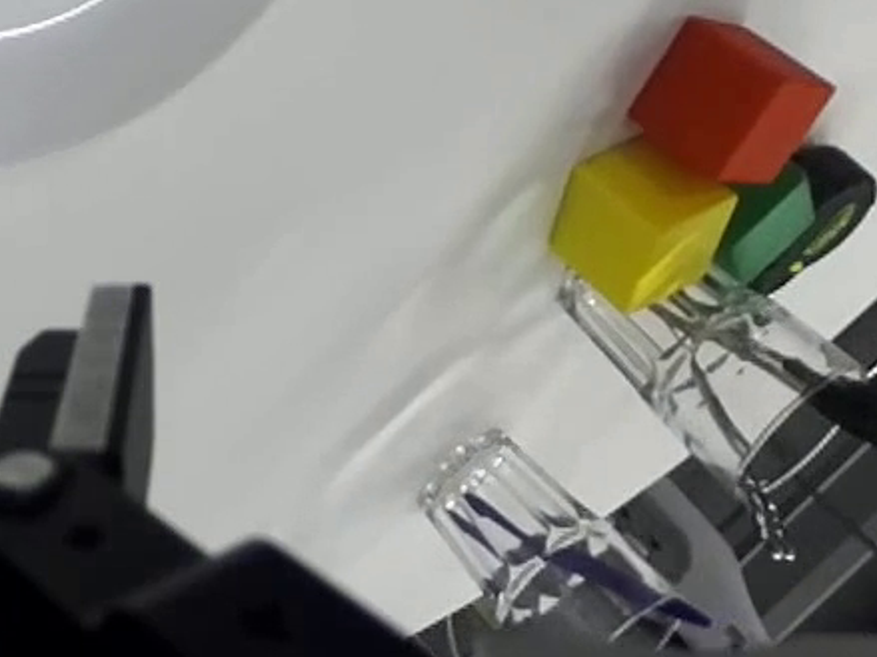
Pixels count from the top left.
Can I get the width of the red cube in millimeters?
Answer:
approximately 66 mm
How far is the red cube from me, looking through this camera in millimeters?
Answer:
approximately 542 mm
